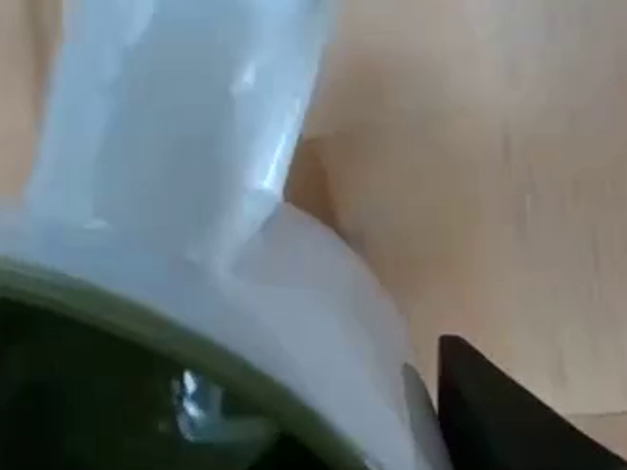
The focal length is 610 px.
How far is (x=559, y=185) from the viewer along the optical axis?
0.116 meters

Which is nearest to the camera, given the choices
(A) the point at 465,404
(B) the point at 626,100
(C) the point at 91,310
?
(C) the point at 91,310

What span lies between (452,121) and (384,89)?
1.5cm

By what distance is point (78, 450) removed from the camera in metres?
0.129

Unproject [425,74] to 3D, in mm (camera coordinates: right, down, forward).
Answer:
(22, -32, 122)

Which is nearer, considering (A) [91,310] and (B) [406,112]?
(A) [91,310]

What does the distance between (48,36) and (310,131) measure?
67 mm

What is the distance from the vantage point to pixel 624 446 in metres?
0.116

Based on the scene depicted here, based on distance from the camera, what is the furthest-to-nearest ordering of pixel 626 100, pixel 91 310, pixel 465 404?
pixel 626 100 > pixel 465 404 > pixel 91 310

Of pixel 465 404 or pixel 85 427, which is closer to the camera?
pixel 465 404

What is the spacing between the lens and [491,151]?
0.391ft

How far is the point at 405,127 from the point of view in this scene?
0.406 feet

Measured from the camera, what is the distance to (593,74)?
0.113 metres

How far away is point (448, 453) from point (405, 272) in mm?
54

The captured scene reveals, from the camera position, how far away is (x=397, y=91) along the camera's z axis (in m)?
0.124

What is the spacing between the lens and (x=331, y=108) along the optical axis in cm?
12.8

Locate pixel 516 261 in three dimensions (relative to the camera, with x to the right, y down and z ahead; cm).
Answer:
(4.0, 0.5, 11.9)

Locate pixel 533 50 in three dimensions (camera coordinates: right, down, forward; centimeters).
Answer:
(4.2, -3.5, 11.5)

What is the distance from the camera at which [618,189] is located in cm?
11.3

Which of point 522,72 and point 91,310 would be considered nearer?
point 91,310

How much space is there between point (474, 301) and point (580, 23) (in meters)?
0.056

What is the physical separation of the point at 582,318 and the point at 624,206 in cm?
2.3

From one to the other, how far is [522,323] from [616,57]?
53 mm
